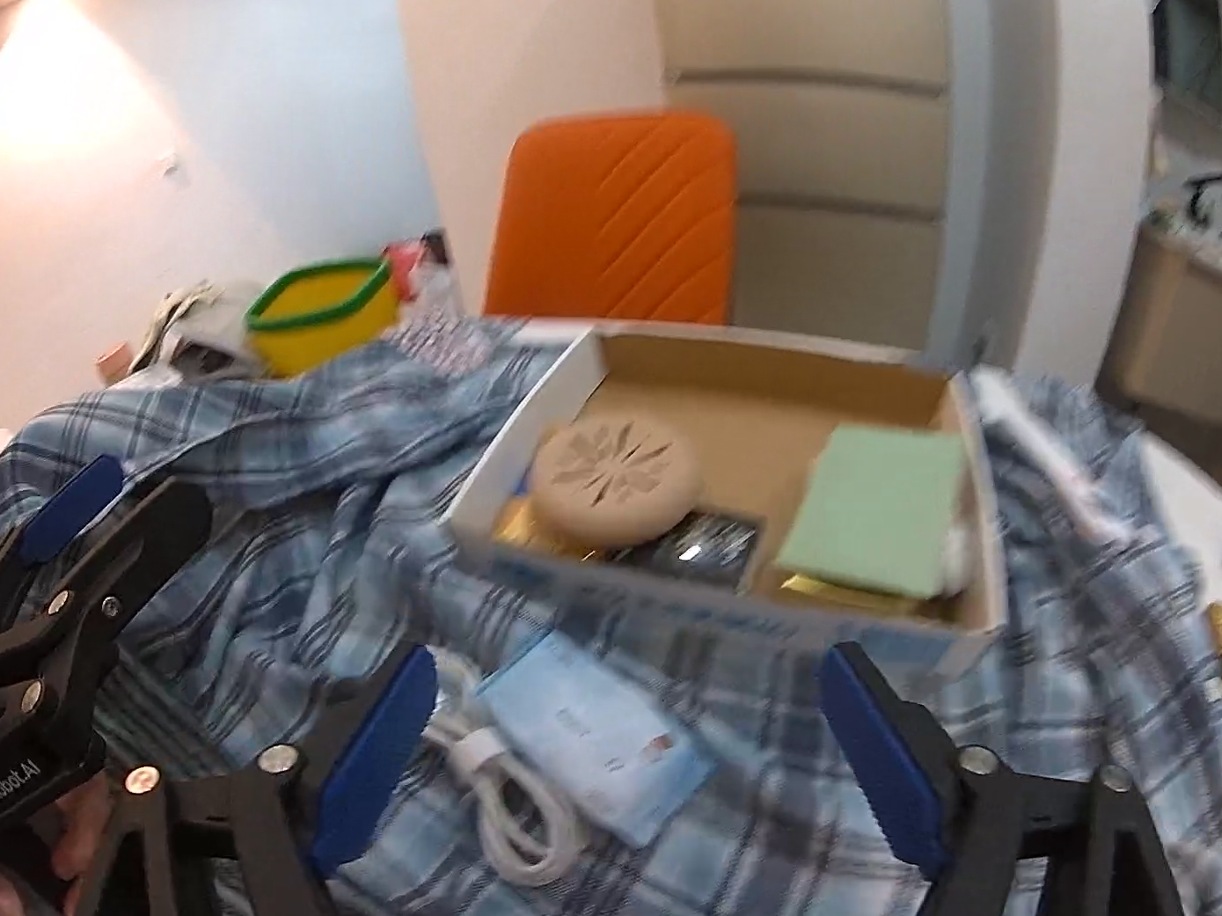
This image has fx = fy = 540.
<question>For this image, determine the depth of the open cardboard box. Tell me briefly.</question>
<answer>I'd estimate 6.7 inches.</answer>
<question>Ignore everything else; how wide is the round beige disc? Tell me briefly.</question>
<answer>It's about 3.1 inches across.</answer>
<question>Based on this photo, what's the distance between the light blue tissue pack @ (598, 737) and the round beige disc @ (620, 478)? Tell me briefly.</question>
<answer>~4.7 inches</answer>
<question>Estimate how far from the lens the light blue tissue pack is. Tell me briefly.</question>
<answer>6.8 inches, roughly.</answer>
